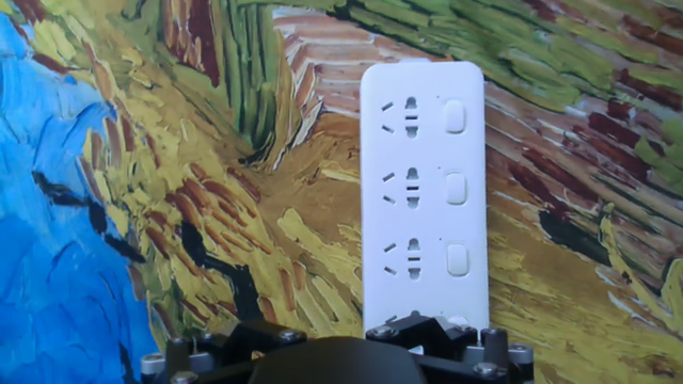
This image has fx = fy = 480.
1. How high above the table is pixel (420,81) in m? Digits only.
0.027
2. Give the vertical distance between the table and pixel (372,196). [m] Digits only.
0.026
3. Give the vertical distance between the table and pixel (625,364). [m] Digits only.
0.000
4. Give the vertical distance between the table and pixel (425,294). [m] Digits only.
0.026
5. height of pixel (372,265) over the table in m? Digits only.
0.025
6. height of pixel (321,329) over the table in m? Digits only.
0.000
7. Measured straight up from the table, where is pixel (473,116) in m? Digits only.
0.028
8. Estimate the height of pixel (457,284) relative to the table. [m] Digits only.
0.027
